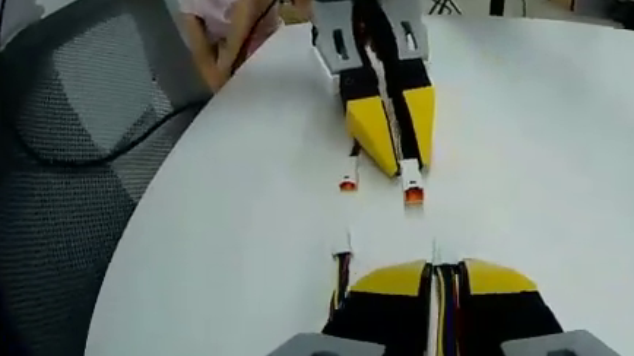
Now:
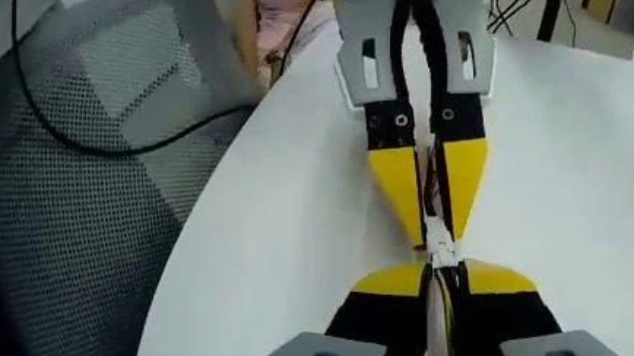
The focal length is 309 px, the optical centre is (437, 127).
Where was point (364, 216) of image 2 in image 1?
[299, 174]
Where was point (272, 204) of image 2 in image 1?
[216, 177]
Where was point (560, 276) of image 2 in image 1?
[514, 211]
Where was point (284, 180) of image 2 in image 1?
[228, 155]
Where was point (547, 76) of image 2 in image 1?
[495, 43]
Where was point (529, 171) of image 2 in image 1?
[473, 118]
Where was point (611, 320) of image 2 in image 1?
[587, 254]
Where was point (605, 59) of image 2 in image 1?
[559, 24]
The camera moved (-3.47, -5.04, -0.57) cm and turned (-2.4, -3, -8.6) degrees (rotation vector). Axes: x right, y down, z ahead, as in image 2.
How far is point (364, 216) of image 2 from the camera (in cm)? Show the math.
In image 1: (299, 174)
Lens distortion: too large to triangulate
Estimated depth ≈ 20.0 cm
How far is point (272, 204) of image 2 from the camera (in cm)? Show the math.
In image 1: (216, 177)
Lens distortion: too large to triangulate
Estimated depth ≈ 19.3 cm
